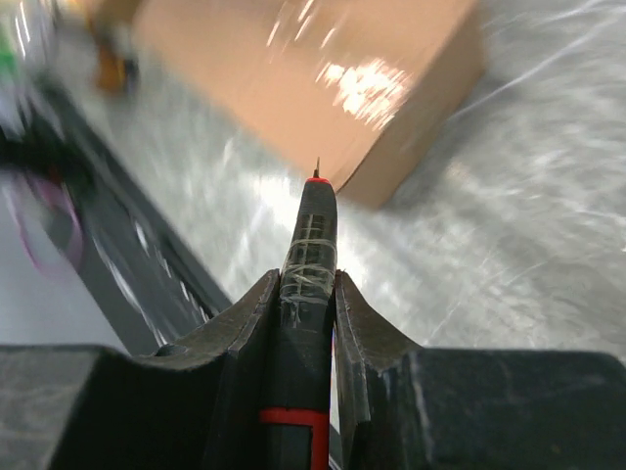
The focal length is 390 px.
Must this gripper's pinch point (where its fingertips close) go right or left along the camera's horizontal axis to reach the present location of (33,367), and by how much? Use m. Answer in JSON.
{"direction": "left", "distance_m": 0.020}

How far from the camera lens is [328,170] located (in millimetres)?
260

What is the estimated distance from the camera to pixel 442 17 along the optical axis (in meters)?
0.237

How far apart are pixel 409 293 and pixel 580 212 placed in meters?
0.146

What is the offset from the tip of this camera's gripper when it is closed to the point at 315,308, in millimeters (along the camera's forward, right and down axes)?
(-24, 4, 6)

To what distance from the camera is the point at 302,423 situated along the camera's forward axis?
101mm

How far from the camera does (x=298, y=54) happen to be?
0.916ft

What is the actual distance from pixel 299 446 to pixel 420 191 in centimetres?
27.6

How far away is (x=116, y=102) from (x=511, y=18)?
1.564ft

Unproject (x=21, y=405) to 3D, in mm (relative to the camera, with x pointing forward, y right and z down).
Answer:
(31, -24, 14)

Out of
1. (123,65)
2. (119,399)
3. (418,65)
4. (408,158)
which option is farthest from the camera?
(123,65)

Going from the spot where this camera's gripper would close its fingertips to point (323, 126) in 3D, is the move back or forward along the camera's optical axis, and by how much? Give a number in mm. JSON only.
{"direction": "forward", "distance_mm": 116}

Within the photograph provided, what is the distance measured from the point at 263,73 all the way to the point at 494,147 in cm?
19.6

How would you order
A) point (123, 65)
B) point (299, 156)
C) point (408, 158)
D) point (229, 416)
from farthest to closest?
point (123, 65)
point (408, 158)
point (299, 156)
point (229, 416)

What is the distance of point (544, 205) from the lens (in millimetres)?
301

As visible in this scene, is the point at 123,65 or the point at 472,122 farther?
the point at 123,65

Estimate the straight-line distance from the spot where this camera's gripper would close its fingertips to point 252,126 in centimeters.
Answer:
17.7

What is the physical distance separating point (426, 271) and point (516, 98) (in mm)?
161

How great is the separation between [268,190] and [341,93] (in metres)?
0.167

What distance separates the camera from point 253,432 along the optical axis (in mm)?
92

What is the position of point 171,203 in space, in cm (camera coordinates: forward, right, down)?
(46.1, -17.9, -3.6)

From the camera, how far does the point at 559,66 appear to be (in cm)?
30.2

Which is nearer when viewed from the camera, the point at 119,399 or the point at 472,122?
the point at 119,399

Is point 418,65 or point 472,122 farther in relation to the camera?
point 472,122

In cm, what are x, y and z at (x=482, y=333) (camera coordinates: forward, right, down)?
(31.3, 13.3, 8.2)

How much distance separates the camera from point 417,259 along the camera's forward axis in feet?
1.108

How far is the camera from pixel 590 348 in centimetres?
28.2
